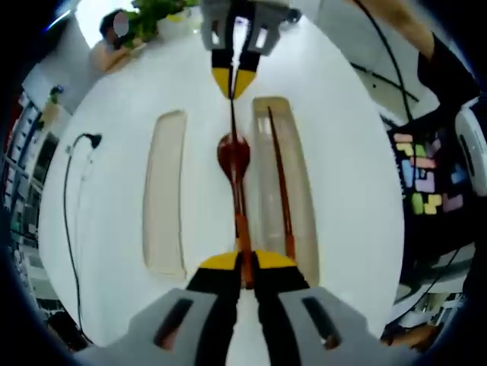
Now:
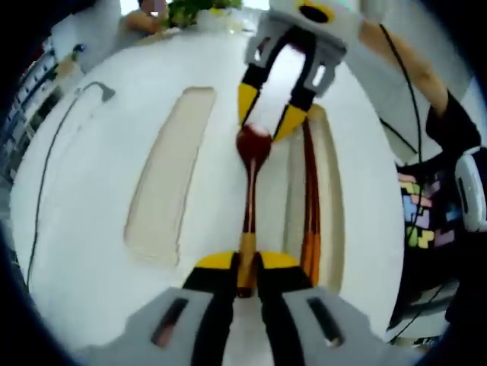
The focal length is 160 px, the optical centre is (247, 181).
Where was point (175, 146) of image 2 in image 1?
[162, 177]
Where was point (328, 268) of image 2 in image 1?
[312, 260]
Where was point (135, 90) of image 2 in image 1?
[118, 128]
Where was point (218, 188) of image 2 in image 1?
[202, 207]
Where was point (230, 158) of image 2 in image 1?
[208, 176]
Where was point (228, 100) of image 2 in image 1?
[198, 115]
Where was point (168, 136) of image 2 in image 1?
[155, 168]
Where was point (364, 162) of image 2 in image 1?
[348, 139]
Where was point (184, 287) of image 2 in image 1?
on the gripper
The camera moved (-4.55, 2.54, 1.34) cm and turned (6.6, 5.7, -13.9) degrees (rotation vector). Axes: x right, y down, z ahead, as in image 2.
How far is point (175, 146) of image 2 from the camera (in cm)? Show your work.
In image 1: (162, 177)
Lens distortion: too large to triangulate
Depth ≈ 16.1 cm
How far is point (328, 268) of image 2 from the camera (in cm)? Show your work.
In image 1: (312, 260)
Lens distortion: too large to triangulate
Depth ≈ 11.8 cm
